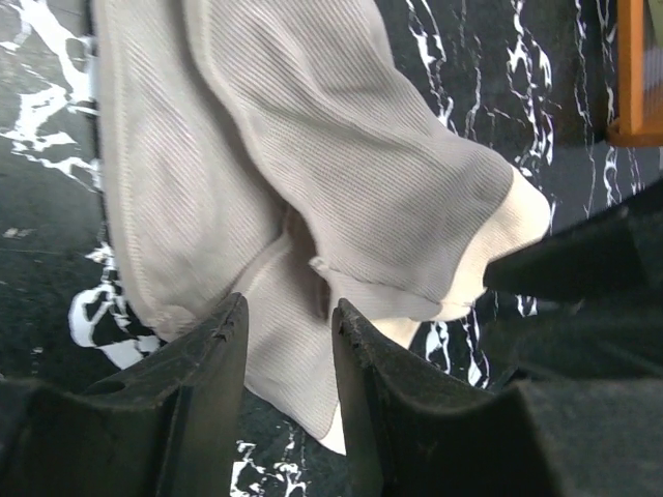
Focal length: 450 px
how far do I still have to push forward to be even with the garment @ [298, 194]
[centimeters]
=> 5 cm.
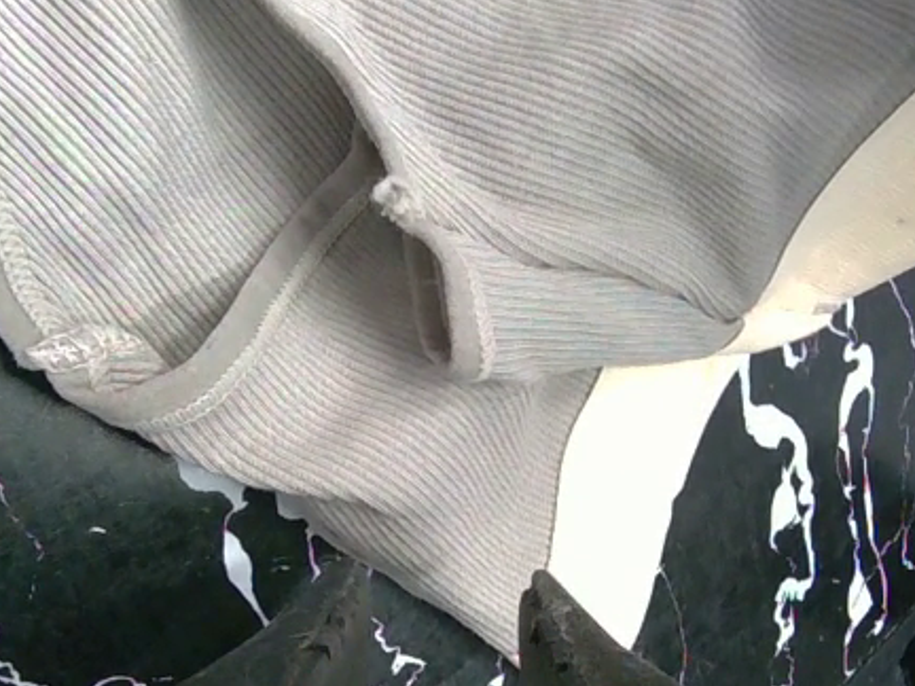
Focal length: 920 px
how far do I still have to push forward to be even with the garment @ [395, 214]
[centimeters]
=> 4 cm.
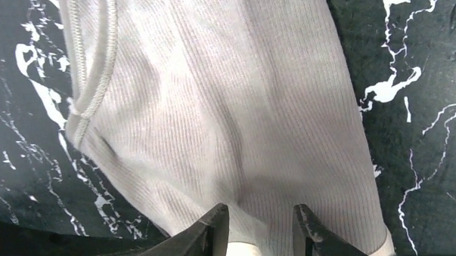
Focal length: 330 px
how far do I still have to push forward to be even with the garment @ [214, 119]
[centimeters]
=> 4 cm.
